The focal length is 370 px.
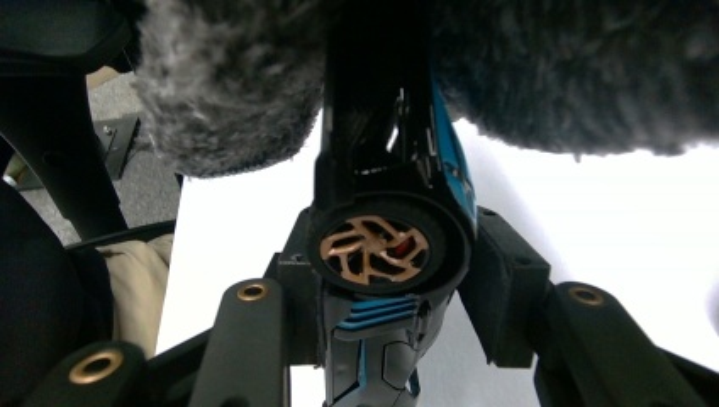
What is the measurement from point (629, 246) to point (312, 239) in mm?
205

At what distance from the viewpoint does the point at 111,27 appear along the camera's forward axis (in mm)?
317

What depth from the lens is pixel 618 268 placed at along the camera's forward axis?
0.627ft

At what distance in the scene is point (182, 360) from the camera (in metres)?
0.062

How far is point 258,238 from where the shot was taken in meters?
0.208

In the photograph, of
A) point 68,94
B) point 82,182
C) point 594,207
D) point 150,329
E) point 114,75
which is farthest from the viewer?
point 114,75

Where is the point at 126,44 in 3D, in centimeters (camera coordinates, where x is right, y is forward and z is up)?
(-21.2, 33.4, 14.5)

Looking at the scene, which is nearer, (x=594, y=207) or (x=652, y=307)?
(x=652, y=307)

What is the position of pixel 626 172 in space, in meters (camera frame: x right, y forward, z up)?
(0.171, 0.234, 0.020)

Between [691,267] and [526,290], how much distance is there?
0.612 feet

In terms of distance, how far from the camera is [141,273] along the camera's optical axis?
303 millimetres

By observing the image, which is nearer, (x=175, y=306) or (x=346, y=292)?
(x=346, y=292)

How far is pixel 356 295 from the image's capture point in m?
0.075

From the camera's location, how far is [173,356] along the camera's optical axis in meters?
0.061

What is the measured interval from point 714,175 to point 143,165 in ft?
4.492

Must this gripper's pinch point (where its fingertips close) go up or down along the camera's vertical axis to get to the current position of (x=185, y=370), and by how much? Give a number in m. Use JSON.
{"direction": "down", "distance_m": 0.022}

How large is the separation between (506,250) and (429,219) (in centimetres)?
2.1

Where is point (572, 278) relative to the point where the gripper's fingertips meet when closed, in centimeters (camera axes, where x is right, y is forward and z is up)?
(10.1, 7.6, -3.2)

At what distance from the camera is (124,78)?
5.036ft

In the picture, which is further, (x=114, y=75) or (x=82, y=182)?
(x=114, y=75)

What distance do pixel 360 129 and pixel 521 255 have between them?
4.1cm

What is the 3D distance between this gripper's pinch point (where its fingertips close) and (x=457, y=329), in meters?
0.090

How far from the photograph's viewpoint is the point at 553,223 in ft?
0.691

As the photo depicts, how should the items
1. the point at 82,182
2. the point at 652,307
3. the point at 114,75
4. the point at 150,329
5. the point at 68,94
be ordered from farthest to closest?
1. the point at 114,75
2. the point at 82,182
3. the point at 68,94
4. the point at 150,329
5. the point at 652,307

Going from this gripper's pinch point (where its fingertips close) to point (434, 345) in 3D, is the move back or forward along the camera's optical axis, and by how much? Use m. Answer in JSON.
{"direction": "forward", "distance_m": 0.057}

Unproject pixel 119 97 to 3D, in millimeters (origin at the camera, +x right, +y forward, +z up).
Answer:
(-952, 1456, 421)

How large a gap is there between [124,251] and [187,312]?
183 mm
